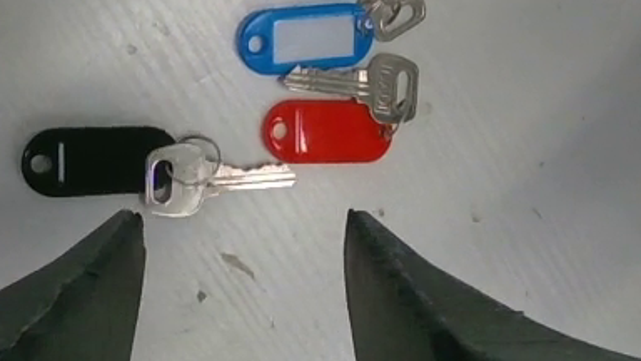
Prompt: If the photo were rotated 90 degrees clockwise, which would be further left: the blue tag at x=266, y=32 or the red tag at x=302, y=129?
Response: the red tag

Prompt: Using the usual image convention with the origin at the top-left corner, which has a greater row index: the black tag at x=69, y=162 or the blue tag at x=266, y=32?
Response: the black tag

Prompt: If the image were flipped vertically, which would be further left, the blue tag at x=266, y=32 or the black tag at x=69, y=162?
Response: the black tag

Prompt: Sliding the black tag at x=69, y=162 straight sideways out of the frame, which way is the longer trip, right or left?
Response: right

